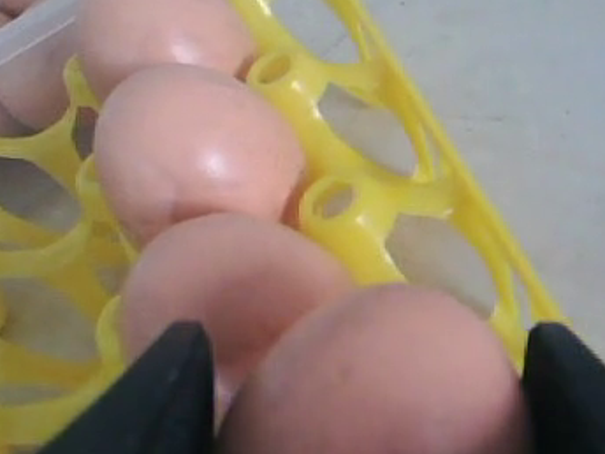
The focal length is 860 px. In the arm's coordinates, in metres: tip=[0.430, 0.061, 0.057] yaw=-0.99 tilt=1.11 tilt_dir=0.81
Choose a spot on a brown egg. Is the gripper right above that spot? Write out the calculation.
Brown egg: at (190, 145)
Going straight down, the gripper lands at: (369, 384)
Gap right in the image: about -0.040 m
Gap up in the image: about 0.060 m
Image right, in the arm's axes = (cos(yaw), sin(yaw)) = (cos(-0.99), sin(-0.99)) = (0.549, -0.836)
Image up, in the arm's axes = (-sin(yaw), cos(yaw)) = (0.836, 0.549)
Move = gap right * image right + gap up * image up = -0.040 * (0.549, -0.836) + 0.060 * (0.836, 0.549) = (0.028, 0.066) m
New position = tip + move = (0.430, 0.061) + (0.028, 0.066) = (0.458, 0.127) m
Distance to move = sqrt(0.028^2 + 0.066^2) = 0.072 m
Lined up (within 0.02 m)? 0.072 >= 0.02, so no
